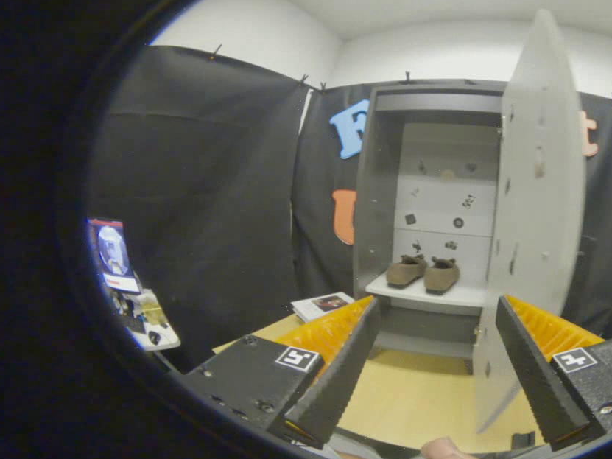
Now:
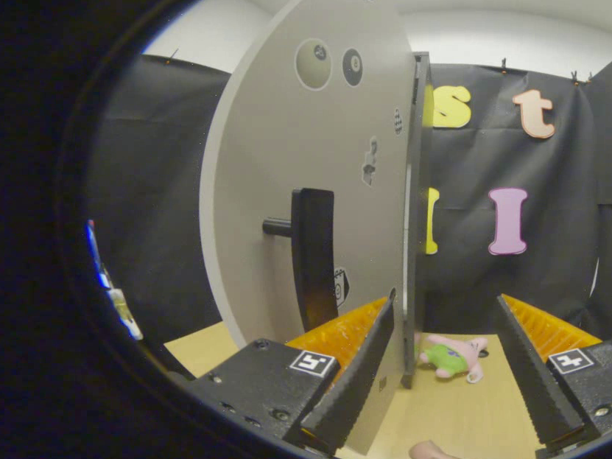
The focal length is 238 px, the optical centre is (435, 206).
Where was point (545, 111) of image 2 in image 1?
[590, 131]
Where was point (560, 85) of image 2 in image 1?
[603, 105]
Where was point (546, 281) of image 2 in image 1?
[583, 282]
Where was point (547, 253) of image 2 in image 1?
[587, 258]
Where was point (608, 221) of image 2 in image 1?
out of view
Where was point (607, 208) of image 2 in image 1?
out of view
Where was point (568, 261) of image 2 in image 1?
[603, 266]
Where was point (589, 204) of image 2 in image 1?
out of view
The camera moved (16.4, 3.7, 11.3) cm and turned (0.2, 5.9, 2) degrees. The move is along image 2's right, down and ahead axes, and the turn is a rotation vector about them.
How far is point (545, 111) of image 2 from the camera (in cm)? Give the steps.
In image 1: (590, 131)
Lens distortion: too large to triangulate
Depth by eye ≈ 86.8 cm
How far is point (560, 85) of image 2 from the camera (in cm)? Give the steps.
In image 1: (603, 105)
Lens distortion: too large to triangulate
Depth by eye ≈ 84.5 cm
